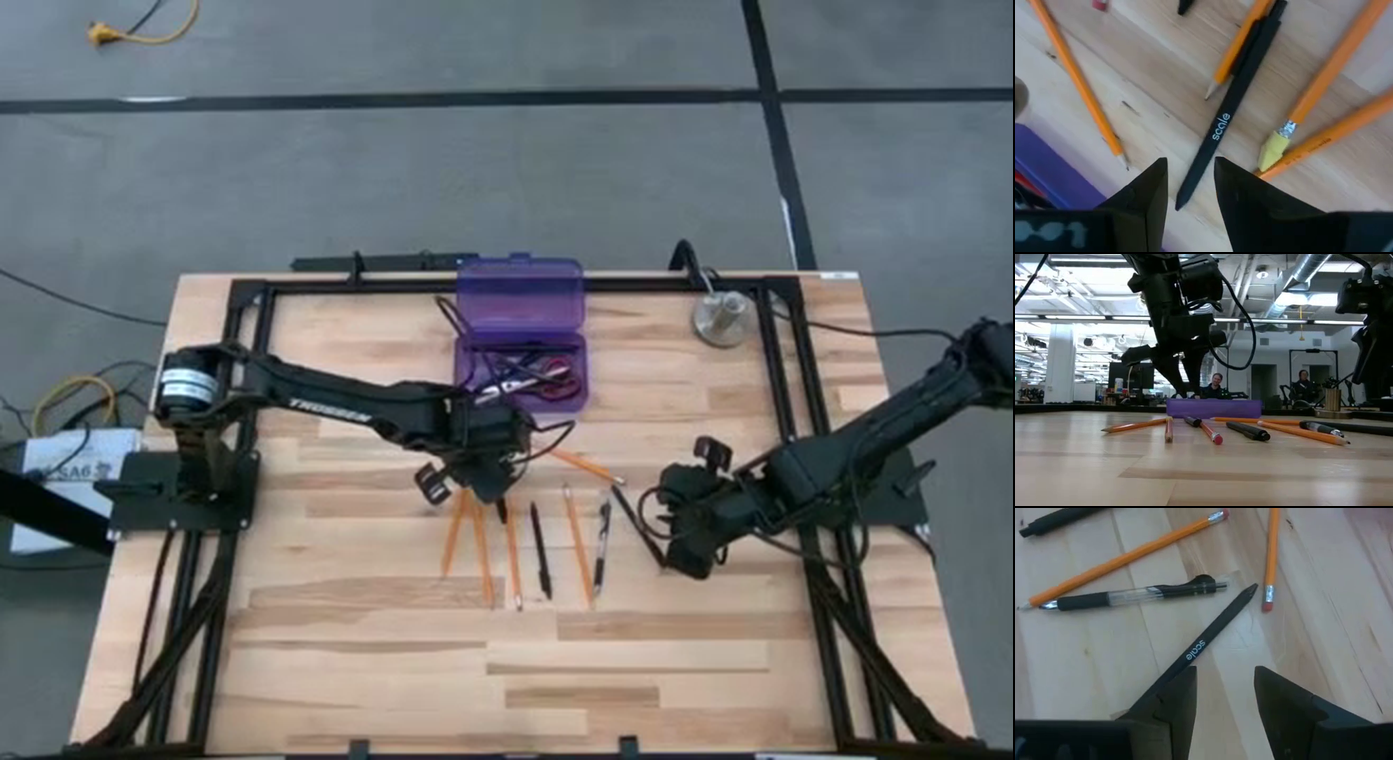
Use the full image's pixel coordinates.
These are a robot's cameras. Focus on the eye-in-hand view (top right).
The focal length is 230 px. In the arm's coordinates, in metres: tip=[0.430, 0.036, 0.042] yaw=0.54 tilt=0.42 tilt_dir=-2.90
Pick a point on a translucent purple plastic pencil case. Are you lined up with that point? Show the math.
Translucent purple plastic pencil case: at (1052, 168)
Spot straight below the gripper: (1212, 145)
Error right in the image: about -0.123 m
Error up in the image: about -0.028 m
Image right, in the arm's axes = (cos(yaw), sin(yaw)) = (cos(0.54), sin(0.54)) = (0.858, 0.514)
Image up, in the arm's axes = (-sin(yaw), cos(yaw)) = (-0.514, 0.858)
Move = error right * image right + error up * image up = -0.123 * (0.858, 0.514) + (-0.028) * (-0.514, 0.858) = (-0.091, -0.087) m
Goal = tip + move = (0.430, 0.036) + (-0.091, -0.087) = (0.339, -0.051) m
Length of the move = sqrt((-0.091)^2 + (-0.087)^2) = 0.126 m
Lined up (within 0.02 m)? 0.126 >= 0.02, so no
